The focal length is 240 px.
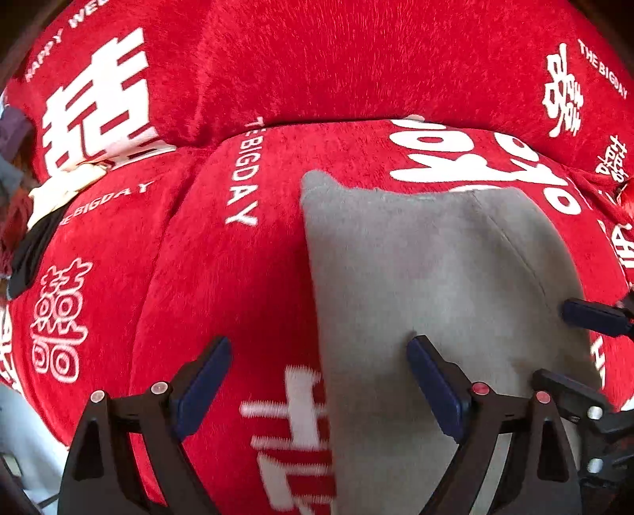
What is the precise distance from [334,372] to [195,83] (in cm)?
39.3

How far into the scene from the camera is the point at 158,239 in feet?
0.813

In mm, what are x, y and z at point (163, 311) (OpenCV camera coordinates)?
(-142, 38, 188)

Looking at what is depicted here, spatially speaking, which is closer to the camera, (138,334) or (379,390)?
(379,390)

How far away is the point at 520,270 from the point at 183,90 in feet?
1.476

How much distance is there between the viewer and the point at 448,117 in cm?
28.8

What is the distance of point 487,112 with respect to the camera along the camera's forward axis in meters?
0.257

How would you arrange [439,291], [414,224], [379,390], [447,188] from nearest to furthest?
1. [379,390]
2. [439,291]
3. [414,224]
4. [447,188]

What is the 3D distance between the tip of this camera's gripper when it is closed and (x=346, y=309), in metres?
0.020

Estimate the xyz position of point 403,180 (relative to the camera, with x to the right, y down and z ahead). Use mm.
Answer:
(91, -96, 237)

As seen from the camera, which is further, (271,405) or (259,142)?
(259,142)

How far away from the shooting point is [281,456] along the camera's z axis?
4.95 inches

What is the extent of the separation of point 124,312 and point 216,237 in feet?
0.451

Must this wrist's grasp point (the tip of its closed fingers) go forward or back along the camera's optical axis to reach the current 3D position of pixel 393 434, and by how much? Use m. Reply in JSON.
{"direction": "back", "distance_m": 0.035}

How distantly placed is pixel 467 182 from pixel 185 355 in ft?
1.094

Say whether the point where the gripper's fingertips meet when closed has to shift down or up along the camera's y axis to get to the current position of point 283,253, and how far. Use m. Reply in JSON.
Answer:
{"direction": "up", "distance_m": 0.048}

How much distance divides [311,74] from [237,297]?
0.287m

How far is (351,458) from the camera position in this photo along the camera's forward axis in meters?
0.093

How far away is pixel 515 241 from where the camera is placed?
0.432ft

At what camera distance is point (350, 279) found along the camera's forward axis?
13.7 centimetres

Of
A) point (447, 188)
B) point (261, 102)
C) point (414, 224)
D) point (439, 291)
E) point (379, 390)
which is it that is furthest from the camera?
point (261, 102)

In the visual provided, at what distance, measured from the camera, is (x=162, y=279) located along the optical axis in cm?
20.9

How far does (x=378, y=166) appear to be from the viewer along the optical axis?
0.252m

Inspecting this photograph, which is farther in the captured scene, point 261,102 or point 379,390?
point 261,102

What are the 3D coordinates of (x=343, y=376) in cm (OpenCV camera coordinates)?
(1.2, 5.3, 11.2)

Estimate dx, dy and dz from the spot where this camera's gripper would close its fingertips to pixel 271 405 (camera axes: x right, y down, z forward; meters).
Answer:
(-0.031, 0.055, 0.011)
